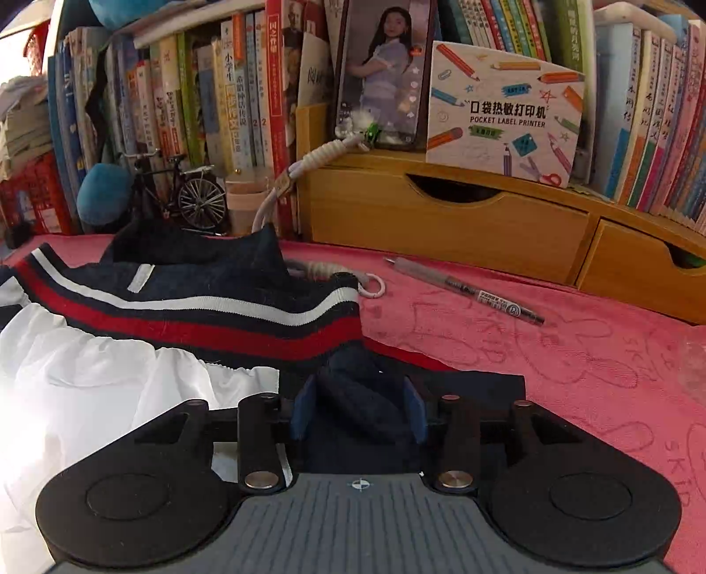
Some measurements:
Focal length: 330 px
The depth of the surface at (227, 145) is 29.6 cm.
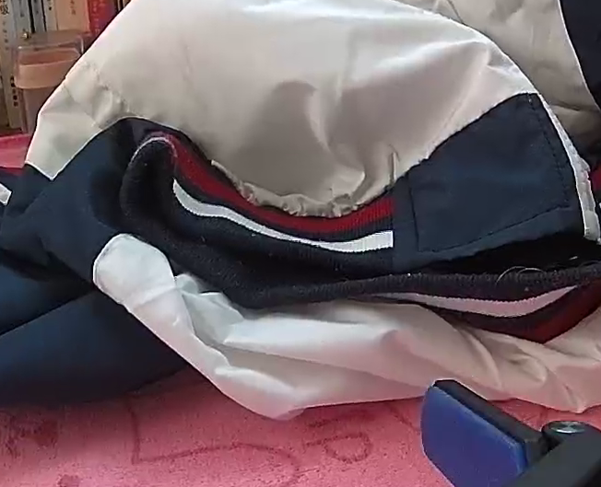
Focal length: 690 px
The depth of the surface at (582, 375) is 20.1 cm.
